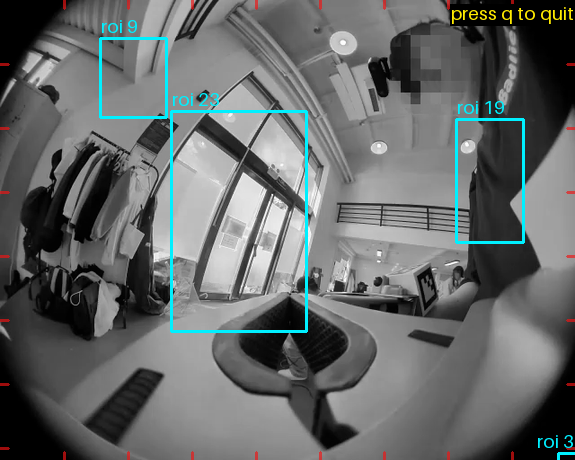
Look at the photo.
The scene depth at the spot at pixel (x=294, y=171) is 3.45 metres.
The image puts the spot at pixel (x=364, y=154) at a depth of 4.67 metres.
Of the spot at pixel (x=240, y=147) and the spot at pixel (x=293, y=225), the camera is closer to the spot at pixel (x=240, y=147).
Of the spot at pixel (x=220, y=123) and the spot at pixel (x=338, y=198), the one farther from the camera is the spot at pixel (x=338, y=198).
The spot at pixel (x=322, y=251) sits 4.33 metres from the camera.
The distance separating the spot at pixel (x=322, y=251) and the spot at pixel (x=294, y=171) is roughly 2.61 metres.
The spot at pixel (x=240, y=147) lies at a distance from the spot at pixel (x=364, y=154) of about 4.90 metres.
